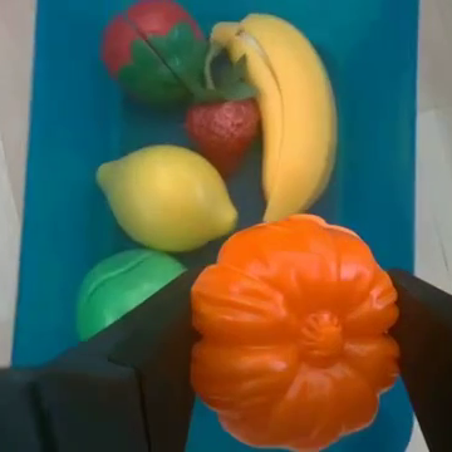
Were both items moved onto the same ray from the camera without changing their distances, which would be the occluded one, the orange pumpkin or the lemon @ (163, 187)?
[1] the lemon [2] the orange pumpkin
[1] the lemon
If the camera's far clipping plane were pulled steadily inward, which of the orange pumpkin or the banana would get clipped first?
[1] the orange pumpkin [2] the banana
[2] the banana
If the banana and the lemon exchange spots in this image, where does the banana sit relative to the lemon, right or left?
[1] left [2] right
[1] left
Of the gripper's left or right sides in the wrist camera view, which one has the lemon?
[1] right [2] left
[2] left
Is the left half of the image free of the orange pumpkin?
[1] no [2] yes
[2] yes
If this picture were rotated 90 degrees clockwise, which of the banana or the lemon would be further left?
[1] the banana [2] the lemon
[2] the lemon
